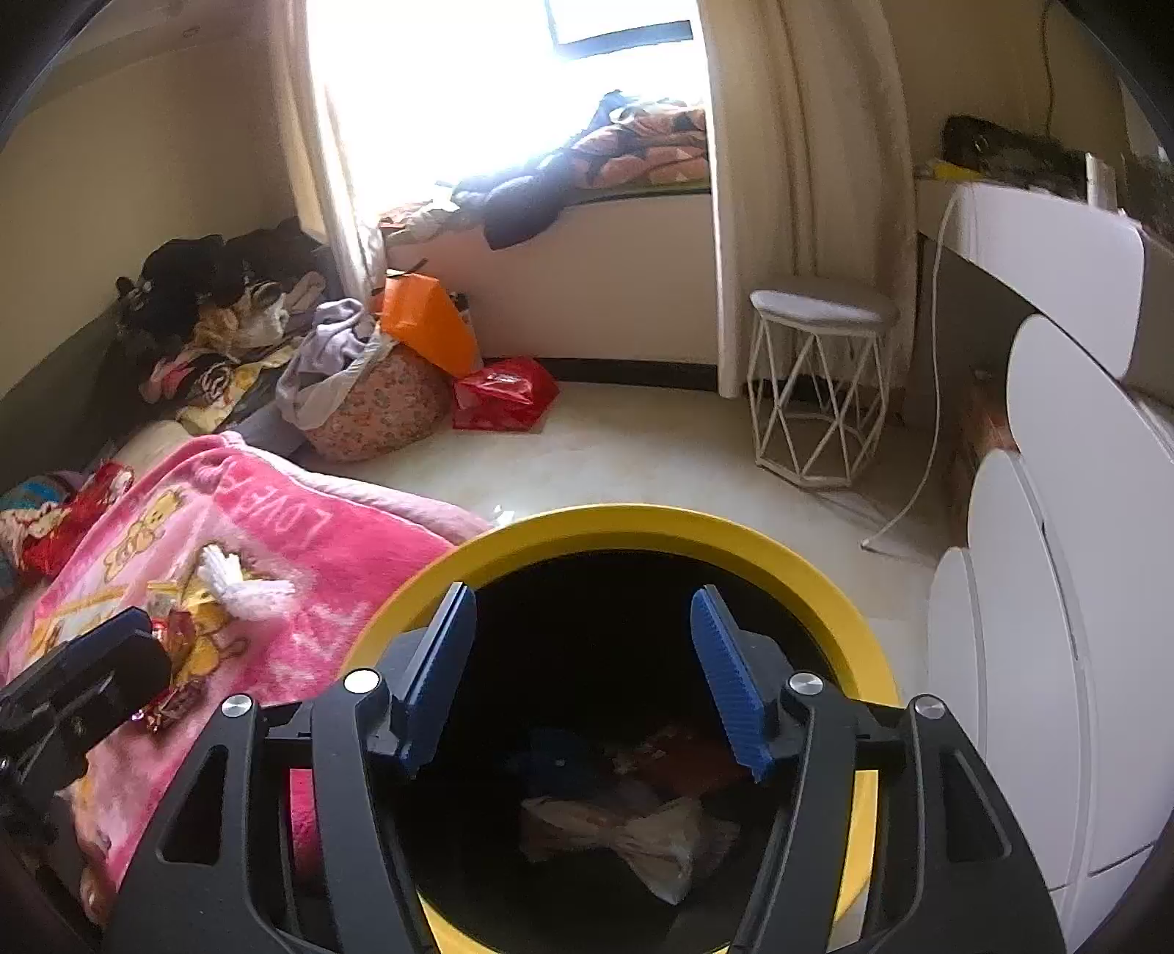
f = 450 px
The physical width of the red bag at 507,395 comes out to 0.35 m.
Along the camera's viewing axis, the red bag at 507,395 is 1.42 m out.
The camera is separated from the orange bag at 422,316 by 1.35 m.
